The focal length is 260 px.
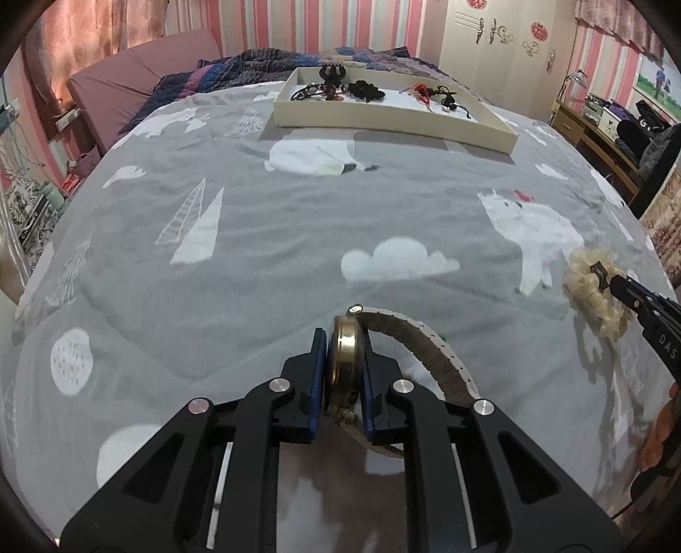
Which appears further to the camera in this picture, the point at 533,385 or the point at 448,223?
the point at 448,223

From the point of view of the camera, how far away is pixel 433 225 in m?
0.194

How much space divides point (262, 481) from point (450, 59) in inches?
108.92

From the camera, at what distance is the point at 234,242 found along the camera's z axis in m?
0.174

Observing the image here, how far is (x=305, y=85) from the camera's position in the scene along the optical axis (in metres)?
0.400

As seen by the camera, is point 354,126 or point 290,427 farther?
point 354,126

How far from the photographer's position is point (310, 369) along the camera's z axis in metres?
0.085

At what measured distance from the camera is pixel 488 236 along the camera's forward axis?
0.628ft

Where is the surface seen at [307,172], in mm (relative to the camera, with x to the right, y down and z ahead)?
(-30, -90, 225)

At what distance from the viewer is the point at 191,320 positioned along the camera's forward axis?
0.453 feet

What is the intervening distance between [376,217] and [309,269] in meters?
0.068

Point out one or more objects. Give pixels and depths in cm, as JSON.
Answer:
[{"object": "grey bedspread", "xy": [298, 238], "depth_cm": 17.9}, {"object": "cream tray", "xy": [383, 121], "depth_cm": 27.4}, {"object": "gold-cased wristwatch", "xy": [345, 365], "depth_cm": 8.6}, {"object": "folded dark quilt", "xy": [264, 64], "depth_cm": 129.6}]

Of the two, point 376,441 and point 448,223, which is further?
point 448,223

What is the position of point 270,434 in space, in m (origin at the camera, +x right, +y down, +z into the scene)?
(-0.018, 0.041, 0.056)

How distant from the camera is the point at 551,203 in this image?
239 millimetres

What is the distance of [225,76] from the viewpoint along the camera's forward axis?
1.207m

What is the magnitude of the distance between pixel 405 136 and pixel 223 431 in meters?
0.325

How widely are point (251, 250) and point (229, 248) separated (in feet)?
0.055
